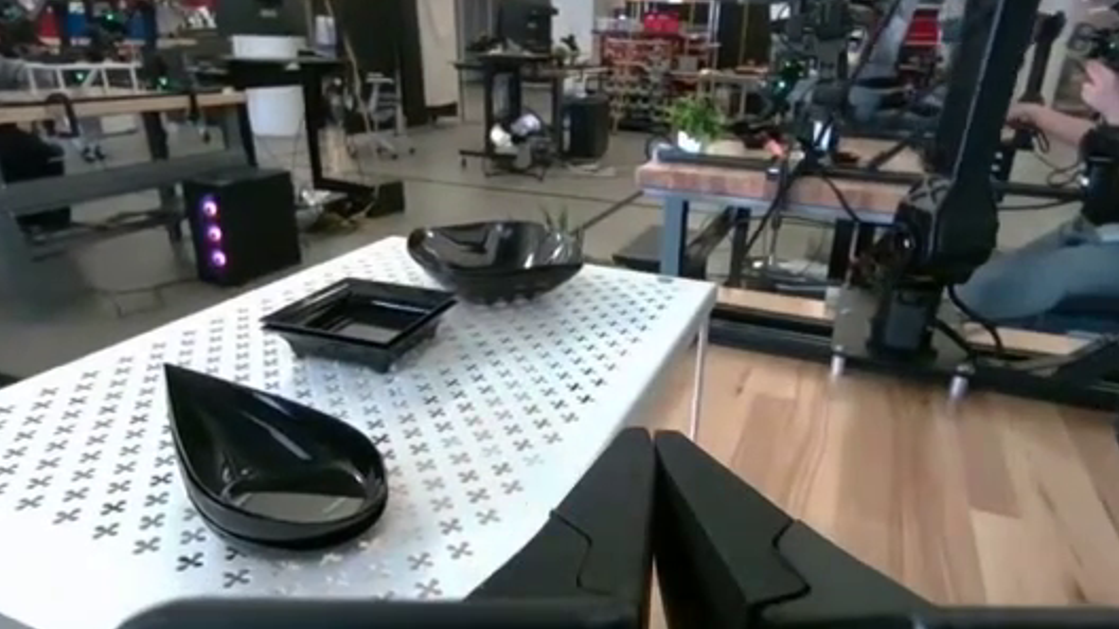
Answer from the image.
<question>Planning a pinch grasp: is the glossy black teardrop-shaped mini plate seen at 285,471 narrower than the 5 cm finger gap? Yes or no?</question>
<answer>No</answer>
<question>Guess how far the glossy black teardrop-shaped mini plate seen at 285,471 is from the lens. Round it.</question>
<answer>Approximately 21 cm</answer>
